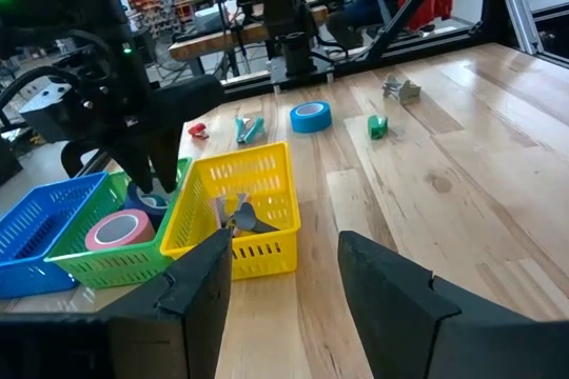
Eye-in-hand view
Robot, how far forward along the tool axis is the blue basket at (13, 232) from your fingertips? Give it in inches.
10
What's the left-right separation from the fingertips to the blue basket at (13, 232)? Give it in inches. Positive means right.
-12
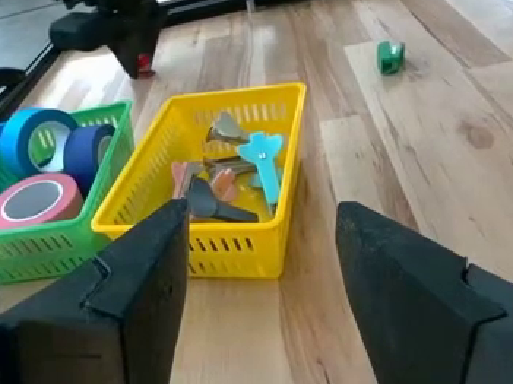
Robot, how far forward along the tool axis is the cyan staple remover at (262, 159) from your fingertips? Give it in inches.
9
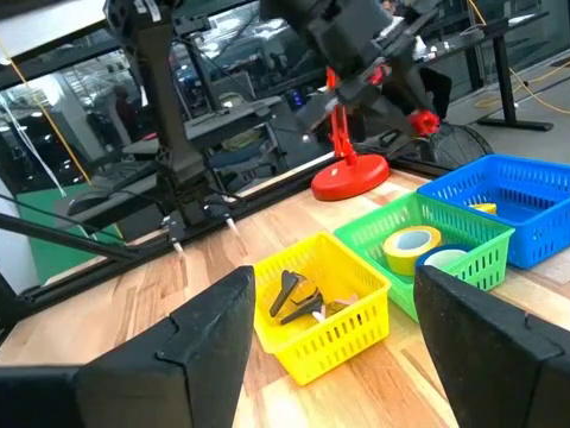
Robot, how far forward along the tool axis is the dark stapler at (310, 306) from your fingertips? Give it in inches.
10
